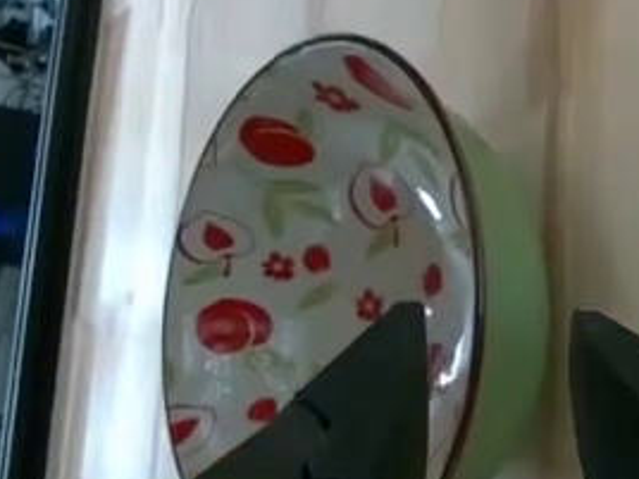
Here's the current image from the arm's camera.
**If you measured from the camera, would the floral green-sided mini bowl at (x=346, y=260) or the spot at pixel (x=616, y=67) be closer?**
spot at pixel (x=616, y=67)

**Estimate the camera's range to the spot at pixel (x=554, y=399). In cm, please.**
17.4

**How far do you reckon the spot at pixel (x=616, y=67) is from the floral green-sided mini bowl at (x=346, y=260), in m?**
0.083

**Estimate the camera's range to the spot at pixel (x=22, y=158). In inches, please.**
102.8

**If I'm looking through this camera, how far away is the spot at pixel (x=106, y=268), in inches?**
16.2

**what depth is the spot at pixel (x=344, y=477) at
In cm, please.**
6.3

